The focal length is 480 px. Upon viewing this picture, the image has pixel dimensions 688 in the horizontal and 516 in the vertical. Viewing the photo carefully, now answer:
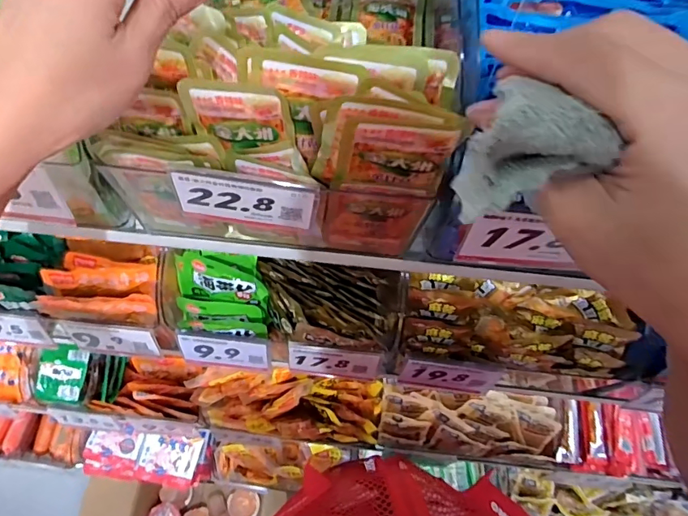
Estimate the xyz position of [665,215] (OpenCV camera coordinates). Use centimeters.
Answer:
(11.1, -1.5, 17.3)

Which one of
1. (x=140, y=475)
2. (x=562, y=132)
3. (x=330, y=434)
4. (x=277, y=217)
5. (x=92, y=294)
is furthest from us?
(x=140, y=475)

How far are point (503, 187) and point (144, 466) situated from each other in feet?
2.667

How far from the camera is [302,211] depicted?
13.22 inches

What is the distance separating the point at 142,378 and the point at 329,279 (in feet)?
1.078

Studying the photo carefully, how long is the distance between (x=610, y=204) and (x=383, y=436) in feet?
1.736

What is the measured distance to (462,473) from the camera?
0.838m

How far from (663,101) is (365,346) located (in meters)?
0.367

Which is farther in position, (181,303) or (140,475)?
(140,475)

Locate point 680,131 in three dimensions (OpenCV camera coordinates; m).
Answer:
(0.107, -0.041, 0.160)

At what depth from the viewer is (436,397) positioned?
66.3 cm

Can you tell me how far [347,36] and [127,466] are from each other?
78.3 cm

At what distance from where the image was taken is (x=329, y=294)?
51.7 centimetres

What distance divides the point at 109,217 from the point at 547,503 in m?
0.820

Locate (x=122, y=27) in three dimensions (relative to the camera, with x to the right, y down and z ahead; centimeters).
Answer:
(-10.1, -10.5, 21.1)

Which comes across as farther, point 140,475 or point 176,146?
point 140,475

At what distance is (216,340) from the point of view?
49.7 cm

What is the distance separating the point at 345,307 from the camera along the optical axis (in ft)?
1.679

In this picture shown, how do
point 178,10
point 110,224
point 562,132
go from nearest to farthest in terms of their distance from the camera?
point 562,132
point 178,10
point 110,224

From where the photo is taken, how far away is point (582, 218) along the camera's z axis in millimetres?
191

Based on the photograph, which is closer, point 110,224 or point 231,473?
point 110,224

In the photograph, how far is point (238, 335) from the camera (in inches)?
19.54

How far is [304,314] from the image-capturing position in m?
0.476
